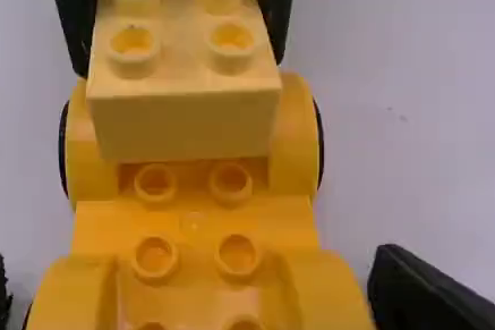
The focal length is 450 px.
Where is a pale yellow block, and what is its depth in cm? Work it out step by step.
Position in the image: (184, 82)
Edge pixels: (90, 69), (274, 62)
Span in the image = sqrt((274 - 90)^2 + (69 - 62)^2) = 184 px
Real span: about 3.2 cm
Depth = focal length * real span / span in the image = 450 * 3.2 / 184 = 7.8 cm
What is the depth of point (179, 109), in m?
0.075
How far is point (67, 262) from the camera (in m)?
0.082
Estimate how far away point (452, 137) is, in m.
0.133
